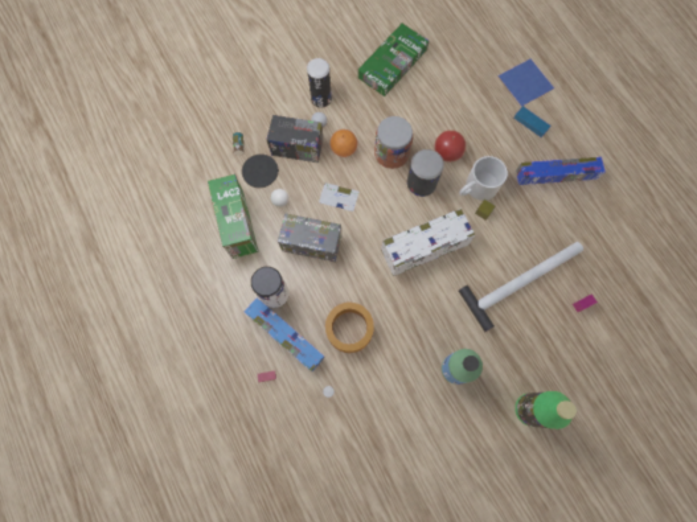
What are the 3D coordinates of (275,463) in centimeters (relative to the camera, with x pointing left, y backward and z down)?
(15.0, -109.0, 42.0)

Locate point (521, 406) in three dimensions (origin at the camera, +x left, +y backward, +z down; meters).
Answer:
(-0.359, -1.069, 0.301)

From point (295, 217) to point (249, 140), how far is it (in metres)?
0.277

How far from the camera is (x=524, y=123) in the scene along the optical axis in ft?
4.237

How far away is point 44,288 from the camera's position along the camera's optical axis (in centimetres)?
119.6

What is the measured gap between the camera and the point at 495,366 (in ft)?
3.734

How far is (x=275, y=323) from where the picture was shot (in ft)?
3.717

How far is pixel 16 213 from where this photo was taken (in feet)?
4.090

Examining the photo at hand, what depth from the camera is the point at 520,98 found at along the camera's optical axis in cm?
131.9

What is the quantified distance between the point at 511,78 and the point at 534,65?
78mm

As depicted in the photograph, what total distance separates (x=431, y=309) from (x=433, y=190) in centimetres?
28.5

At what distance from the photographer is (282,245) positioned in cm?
116.0

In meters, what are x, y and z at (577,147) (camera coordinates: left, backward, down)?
(-0.576, -1.283, -0.286)

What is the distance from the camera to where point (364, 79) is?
1.324 meters

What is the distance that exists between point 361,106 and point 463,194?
35.3 cm

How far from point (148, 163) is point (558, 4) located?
1.173m

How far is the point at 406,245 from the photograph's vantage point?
1138 millimetres
